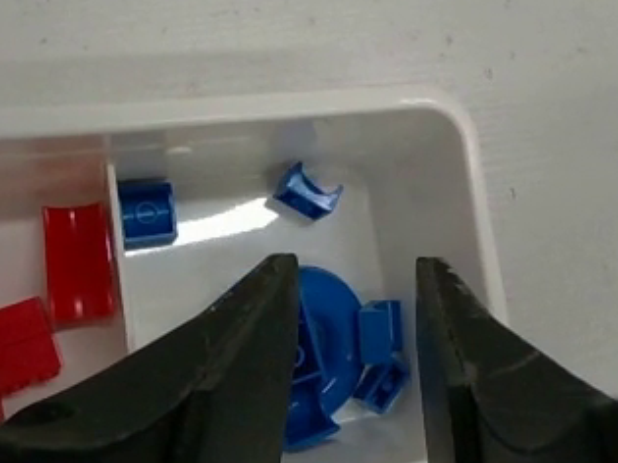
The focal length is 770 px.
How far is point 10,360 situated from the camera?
20.3 cm

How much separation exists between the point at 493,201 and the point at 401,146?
0.063m

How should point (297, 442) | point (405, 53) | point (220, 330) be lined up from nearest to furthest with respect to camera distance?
point (220, 330) < point (297, 442) < point (405, 53)

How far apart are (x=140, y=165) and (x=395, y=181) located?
75 millimetres

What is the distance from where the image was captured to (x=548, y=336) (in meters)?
0.264

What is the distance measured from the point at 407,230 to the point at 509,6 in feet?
0.348

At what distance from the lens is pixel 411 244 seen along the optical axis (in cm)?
23.0

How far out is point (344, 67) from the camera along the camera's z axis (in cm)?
25.8

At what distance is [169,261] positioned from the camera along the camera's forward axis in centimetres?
23.2

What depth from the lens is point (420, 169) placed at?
0.710 feet

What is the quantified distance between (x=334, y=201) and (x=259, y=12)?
2.75 inches

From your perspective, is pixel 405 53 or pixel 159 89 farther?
pixel 405 53

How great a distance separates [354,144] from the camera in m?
0.218

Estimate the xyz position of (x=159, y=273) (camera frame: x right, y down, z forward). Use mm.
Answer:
(-43, 12, 231)

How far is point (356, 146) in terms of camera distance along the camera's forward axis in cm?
21.9

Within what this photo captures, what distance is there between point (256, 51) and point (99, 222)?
0.251 feet

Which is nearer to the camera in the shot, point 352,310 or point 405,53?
point 352,310

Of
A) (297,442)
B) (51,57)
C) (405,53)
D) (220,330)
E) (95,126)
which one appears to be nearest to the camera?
(220,330)

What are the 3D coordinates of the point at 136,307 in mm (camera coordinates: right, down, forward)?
(-49, 21, 229)

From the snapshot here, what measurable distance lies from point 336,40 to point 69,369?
13.3 centimetres

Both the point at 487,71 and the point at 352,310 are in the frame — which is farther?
the point at 487,71

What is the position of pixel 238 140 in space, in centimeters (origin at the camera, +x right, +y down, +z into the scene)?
(-1.8, -2.3, 19.8)

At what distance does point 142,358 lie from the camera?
98 millimetres
